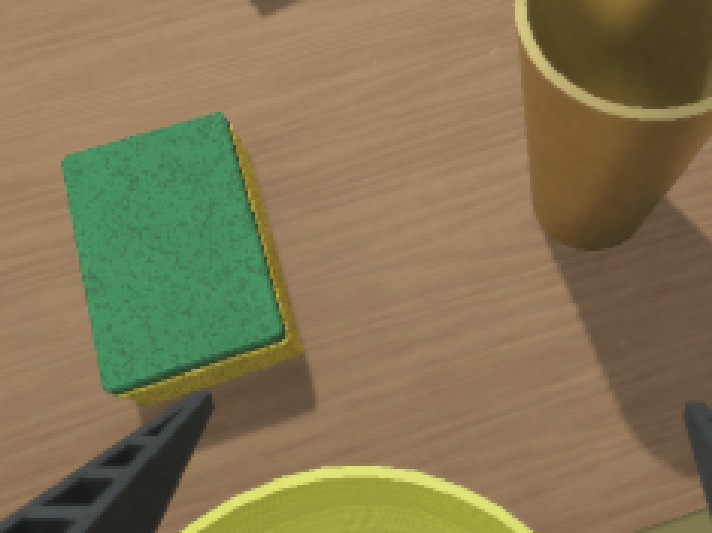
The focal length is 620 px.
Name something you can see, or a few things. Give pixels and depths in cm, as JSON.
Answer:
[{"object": "cup", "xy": [640, 46], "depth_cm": 19.5}, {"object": "sponge", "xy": [177, 261], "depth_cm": 23.0}]

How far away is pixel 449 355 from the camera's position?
0.223 m

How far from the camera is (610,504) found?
0.189 m

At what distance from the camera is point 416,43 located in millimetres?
281

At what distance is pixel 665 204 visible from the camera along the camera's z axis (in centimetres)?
22.8

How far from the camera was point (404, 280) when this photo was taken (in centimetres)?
23.8

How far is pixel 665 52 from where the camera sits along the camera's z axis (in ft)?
0.624
